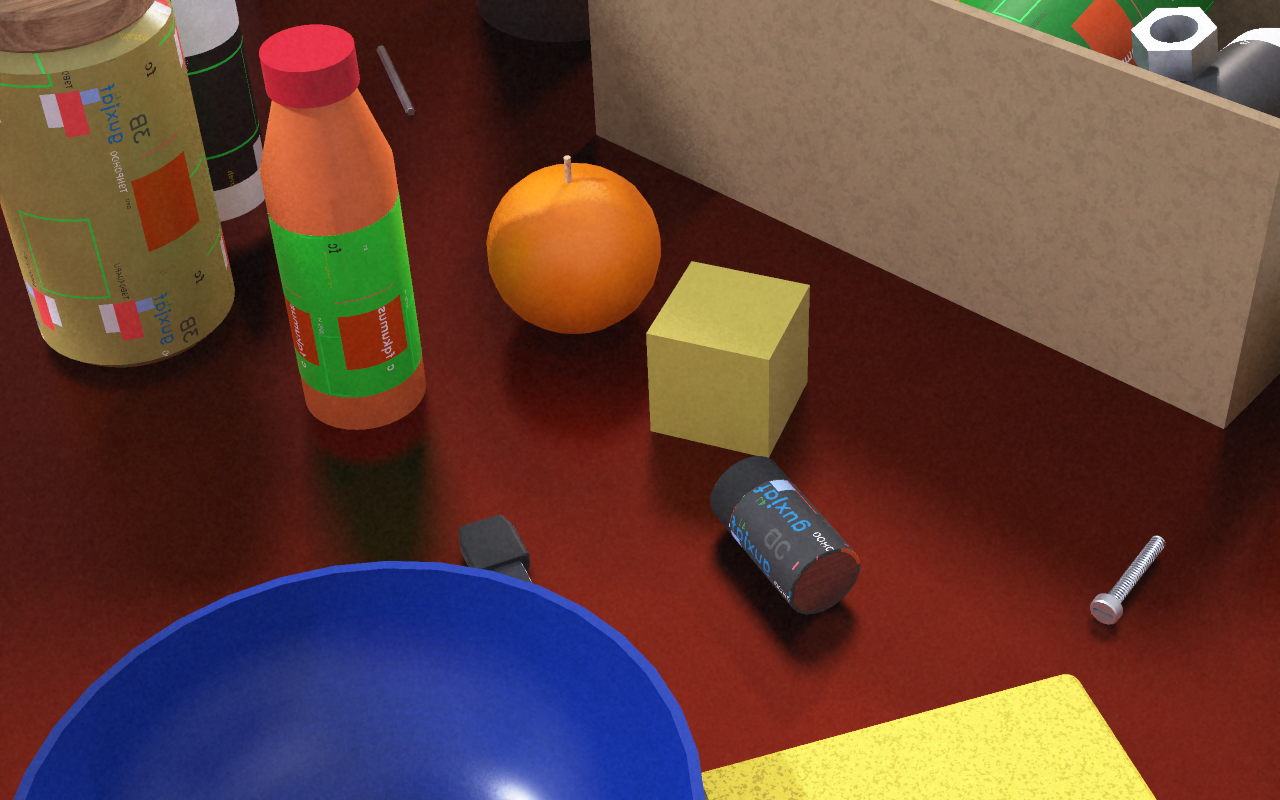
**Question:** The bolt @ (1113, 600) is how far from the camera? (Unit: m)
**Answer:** 0.575m

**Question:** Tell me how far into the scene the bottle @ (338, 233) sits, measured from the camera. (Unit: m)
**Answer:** 0.610m

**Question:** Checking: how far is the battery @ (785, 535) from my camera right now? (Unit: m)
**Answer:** 0.581m

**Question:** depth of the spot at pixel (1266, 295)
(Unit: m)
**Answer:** 0.620m

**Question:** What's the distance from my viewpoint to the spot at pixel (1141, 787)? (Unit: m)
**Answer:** 0.495m

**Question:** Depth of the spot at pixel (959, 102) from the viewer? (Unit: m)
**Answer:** 0.655m

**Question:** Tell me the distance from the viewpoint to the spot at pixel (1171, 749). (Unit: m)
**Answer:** 0.542m

